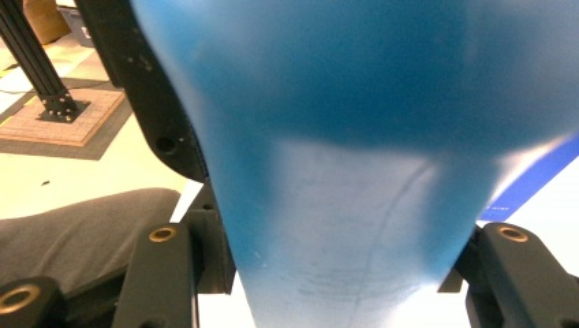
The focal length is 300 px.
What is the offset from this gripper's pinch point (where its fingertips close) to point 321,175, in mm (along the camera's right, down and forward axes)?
(-3, -4, -56)

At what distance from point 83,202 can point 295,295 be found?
412 millimetres

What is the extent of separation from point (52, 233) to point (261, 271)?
38.9 cm

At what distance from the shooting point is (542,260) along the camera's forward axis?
0.262 ft

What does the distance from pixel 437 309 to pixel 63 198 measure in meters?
1.30

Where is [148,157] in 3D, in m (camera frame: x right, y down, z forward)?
(-0.619, -0.024, 1.301)

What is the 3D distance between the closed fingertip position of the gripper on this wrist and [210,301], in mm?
210

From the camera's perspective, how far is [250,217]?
0.232 ft

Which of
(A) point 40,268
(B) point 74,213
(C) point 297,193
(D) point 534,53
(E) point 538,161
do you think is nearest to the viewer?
(D) point 534,53

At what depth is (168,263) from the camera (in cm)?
7.5

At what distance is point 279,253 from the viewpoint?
77mm

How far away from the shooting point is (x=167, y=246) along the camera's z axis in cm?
8.1

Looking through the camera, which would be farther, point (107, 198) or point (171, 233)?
point (107, 198)

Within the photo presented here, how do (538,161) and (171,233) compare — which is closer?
(171,233)

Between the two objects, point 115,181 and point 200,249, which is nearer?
point 200,249

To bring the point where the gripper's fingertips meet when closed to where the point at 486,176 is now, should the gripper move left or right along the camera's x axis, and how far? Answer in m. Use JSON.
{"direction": "right", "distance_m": 0.030}

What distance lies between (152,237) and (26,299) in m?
0.03

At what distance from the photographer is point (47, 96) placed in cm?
140.6

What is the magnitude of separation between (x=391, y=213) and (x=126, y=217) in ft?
1.33

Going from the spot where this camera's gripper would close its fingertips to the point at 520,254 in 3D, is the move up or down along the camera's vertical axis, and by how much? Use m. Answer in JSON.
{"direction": "down", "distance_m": 0.019}

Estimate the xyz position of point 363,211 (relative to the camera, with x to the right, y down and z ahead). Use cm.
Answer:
(1.6, 1.0, 6.3)

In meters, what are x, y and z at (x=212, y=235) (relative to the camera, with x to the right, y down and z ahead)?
(-0.025, 0.023, 0.095)

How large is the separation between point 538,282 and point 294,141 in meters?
0.07

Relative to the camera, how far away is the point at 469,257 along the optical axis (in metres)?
0.10

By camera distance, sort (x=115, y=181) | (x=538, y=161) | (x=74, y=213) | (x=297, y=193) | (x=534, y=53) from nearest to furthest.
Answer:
(x=534, y=53)
(x=297, y=193)
(x=538, y=161)
(x=74, y=213)
(x=115, y=181)

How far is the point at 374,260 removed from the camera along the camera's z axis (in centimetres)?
7.5

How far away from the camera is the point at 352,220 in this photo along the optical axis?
0.214 ft
